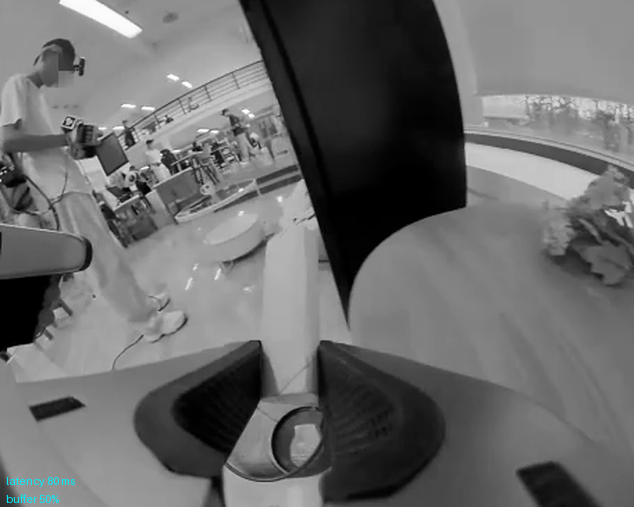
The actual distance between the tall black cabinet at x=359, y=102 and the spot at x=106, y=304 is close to 2.373 metres.
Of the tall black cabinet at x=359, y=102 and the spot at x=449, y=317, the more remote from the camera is the tall black cabinet at x=359, y=102.
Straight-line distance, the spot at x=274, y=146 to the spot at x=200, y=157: 1.542 metres.
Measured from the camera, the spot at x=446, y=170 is 0.437 metres away.
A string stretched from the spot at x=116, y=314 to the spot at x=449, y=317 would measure 2.010 metres.
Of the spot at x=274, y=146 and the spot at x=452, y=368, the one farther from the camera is the spot at x=274, y=146.
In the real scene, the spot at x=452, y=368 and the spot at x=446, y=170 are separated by 0.445 metres, point to point.
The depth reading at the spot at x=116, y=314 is 1.194 metres.
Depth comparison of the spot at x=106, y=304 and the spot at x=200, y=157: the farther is the spot at x=200, y=157.
